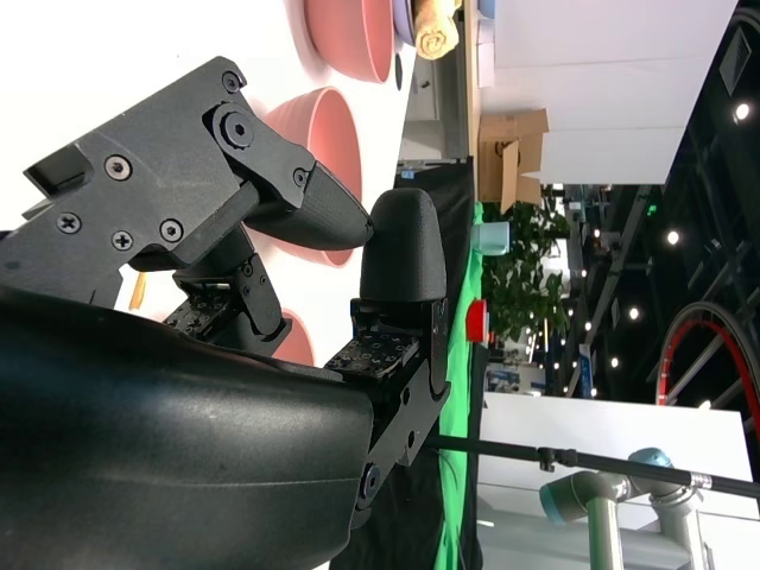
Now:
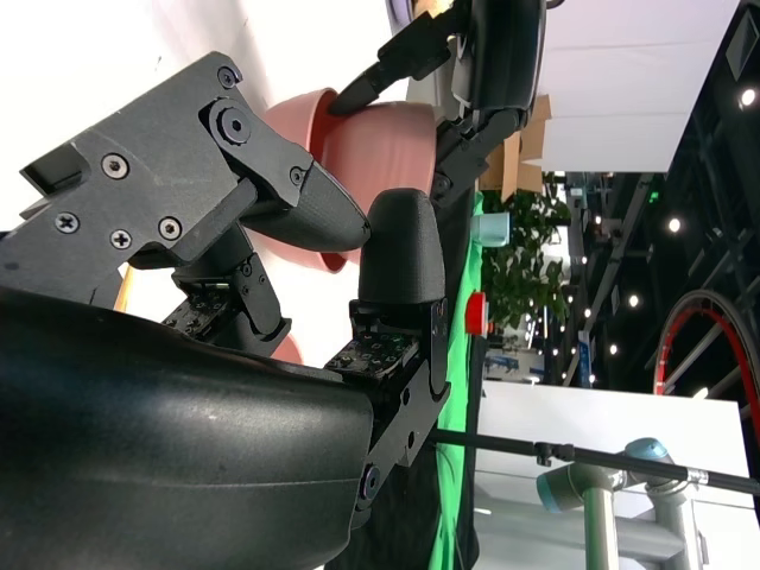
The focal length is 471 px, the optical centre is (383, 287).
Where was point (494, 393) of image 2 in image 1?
[496, 404]
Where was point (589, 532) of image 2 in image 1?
[594, 542]
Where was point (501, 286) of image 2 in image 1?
[501, 299]
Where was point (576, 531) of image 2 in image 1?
[580, 544]
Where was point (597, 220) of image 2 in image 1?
[596, 233]
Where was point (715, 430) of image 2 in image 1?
[719, 440]
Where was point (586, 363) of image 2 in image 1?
[587, 377]
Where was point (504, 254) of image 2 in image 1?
[503, 267]
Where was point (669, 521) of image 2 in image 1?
[674, 533]
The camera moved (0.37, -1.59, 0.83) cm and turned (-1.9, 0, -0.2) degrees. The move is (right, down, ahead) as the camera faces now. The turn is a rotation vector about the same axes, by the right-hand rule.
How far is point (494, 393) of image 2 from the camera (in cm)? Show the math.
Same point in image 1: (496, 404)
Lens distortion: small
Corrected for the turn = (496, 404) rotated by (1.9, 0, 0.2) degrees = (495, 388)
Disparity in y = 388 - 393 = -5 px, too small to triangulate
Estimated depth ~ 187.1 cm
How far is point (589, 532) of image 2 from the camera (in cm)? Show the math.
Same point in image 1: (594, 542)
Lens distortion: small
Corrected for the turn = (594, 542) rotated by (1.9, 0, 0.2) degrees = (590, 523)
Disparity in y = 523 - 532 = -9 px, too small to triangulate
Estimated depth ~ 112.3 cm
